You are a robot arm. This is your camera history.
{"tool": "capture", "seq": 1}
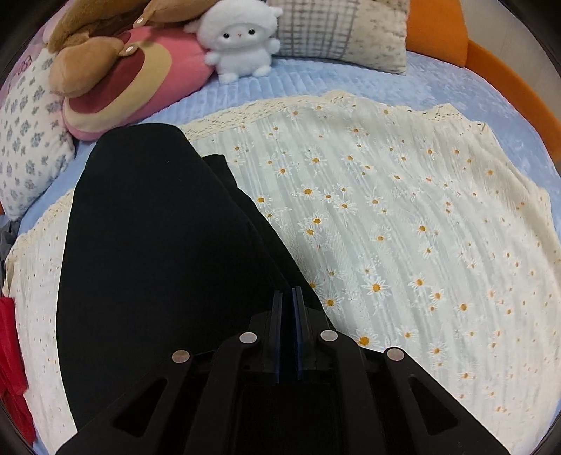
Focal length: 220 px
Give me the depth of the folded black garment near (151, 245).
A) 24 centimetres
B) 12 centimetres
B
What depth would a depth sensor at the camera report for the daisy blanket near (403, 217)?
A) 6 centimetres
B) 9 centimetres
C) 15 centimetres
C
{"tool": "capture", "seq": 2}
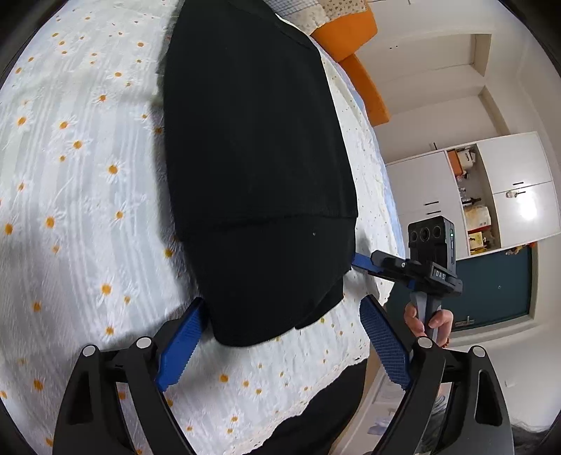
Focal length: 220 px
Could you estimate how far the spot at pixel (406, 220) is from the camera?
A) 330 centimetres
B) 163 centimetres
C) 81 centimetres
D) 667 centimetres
B
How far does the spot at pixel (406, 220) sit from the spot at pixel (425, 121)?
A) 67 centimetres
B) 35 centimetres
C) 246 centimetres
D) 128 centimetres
D
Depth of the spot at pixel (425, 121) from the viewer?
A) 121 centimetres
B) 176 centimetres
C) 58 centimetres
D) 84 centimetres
B
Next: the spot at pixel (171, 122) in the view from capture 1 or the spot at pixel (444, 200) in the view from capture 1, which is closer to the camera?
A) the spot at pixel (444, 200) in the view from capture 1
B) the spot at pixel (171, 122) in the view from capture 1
A
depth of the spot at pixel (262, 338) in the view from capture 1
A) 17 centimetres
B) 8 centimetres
B
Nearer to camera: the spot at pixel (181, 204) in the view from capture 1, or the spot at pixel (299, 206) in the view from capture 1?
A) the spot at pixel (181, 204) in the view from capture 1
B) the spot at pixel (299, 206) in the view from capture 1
A
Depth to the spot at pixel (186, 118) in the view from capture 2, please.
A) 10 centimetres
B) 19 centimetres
A
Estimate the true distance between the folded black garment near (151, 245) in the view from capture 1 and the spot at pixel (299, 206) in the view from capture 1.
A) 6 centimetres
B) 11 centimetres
B
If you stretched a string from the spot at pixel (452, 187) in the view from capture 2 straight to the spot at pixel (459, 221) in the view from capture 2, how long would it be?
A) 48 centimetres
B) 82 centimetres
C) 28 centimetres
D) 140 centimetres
C
